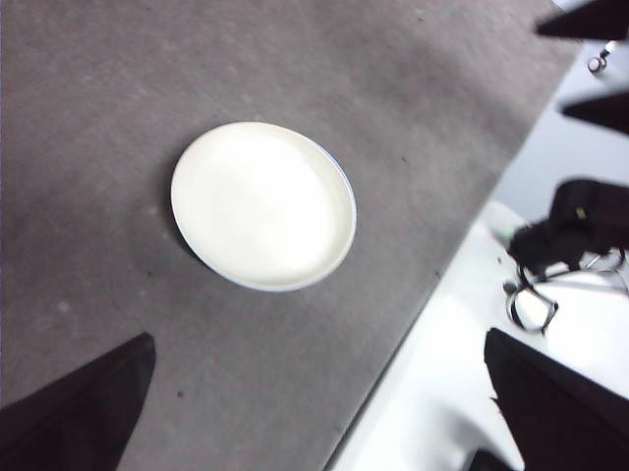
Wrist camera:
1. I want to know how far the white plate at (262, 206) is from the camera. Report lengths in metres.
0.506
2. Tell me which way, left or right, the TCP should go for the white plate at (262, 206).
left
